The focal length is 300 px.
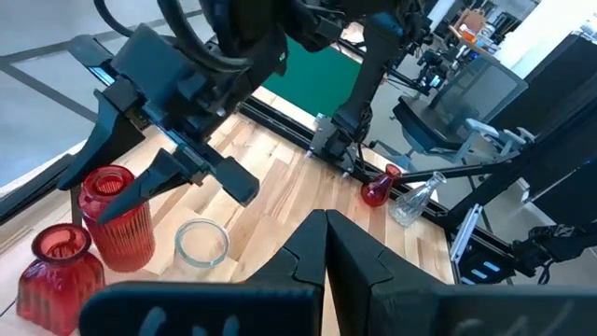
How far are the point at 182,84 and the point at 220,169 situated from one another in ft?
0.215

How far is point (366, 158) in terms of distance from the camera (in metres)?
0.883

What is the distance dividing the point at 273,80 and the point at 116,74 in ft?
5.225

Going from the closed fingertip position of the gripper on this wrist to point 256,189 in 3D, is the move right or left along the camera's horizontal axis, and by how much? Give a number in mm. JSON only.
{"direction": "left", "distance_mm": 43}

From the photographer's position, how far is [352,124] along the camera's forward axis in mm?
690

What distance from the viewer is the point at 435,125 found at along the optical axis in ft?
7.433

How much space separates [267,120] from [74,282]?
0.568 metres

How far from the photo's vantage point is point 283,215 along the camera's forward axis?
0.582 meters

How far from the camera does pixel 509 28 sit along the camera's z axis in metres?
4.407

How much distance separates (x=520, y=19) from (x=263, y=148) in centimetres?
531.7

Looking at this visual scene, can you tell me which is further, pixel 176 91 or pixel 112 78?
pixel 112 78

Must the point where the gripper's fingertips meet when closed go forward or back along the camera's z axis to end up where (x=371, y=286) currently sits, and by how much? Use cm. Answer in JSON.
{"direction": "back", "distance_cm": 5.1}

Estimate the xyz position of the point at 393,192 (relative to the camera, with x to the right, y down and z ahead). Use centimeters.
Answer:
(24.2, 5.7, 78.8)

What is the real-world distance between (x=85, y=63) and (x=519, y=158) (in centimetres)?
76.6

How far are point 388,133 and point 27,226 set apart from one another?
2791 mm

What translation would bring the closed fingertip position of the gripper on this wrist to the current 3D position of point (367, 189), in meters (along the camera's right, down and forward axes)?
(0.150, 0.027, 0.617)

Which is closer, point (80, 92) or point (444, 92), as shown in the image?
point (80, 92)

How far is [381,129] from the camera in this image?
2.918 metres

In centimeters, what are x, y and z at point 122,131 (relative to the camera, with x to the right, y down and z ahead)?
(-14.0, -3.1, 23.6)

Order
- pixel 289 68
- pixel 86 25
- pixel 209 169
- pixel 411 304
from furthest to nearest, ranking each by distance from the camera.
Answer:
pixel 86 25
pixel 289 68
pixel 209 169
pixel 411 304

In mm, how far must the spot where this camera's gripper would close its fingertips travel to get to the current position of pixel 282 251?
41

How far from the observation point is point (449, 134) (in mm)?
2246

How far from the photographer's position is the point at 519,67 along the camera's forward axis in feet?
13.895

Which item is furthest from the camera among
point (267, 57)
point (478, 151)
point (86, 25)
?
point (478, 151)

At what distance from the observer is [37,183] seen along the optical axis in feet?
1.322

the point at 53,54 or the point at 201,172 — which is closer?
the point at 201,172

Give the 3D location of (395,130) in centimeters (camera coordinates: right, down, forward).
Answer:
(89.4, -37.9, 282.4)
